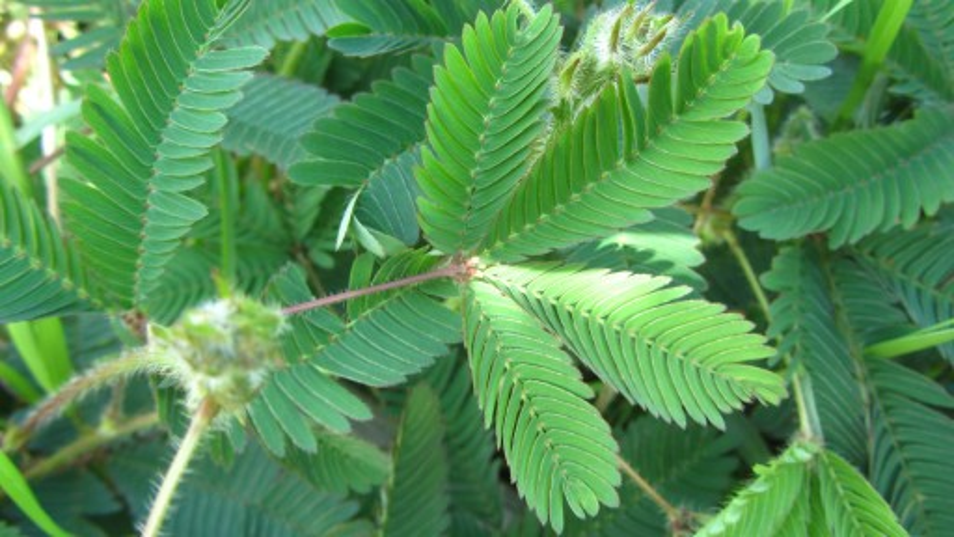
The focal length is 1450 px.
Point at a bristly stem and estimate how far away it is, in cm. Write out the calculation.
Pixel: (796, 375)
Edge pixels: (729, 228), (818, 439)
Span in the image = √((818 − 729)² + (439 − 228)²) = 229 px
Real span ≈ 4.0 cm
Distance = focal length × real span / span in the image = 1450 × 4.0 / 229 = 25.3 cm
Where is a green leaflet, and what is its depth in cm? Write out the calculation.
Pixel: (649, 338)
Edge pixels: (485, 271), (779, 398)
Span in the image = √((779 − 485)² + (398 − 271)²) = 320 px
Real span ≈ 4.7 cm
Distance = focal length × real span / span in the image = 1450 × 4.7 / 320 = 21.3 cm
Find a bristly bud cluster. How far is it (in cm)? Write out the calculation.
Pixel: (222, 351)
Edge pixels: (172, 368), (284, 327)
Span in the image = √((284 − 172)² + (368 − 327)²) = 119 px
Real span ≈ 1.6 cm
Distance = focal length × real span / span in the image = 1450 × 1.6 / 119 = 19.5 cm
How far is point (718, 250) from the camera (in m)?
0.298
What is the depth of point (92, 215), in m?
0.226
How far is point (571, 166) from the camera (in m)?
0.216
